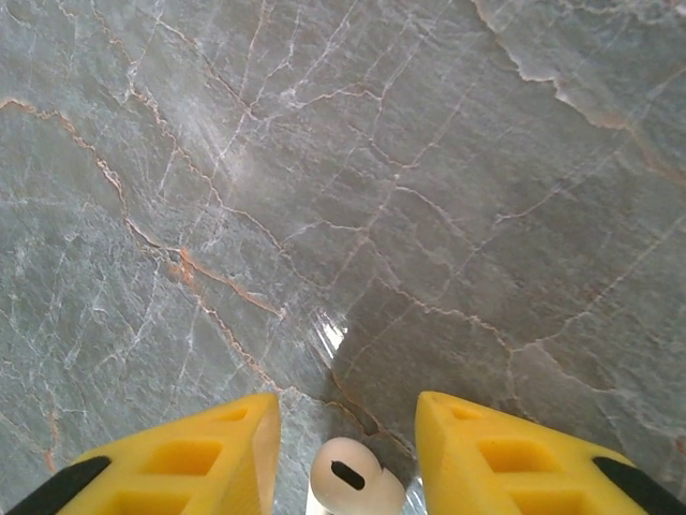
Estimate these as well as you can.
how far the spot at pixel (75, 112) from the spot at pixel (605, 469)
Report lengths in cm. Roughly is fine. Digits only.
17
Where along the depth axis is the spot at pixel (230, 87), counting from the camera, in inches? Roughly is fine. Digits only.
4
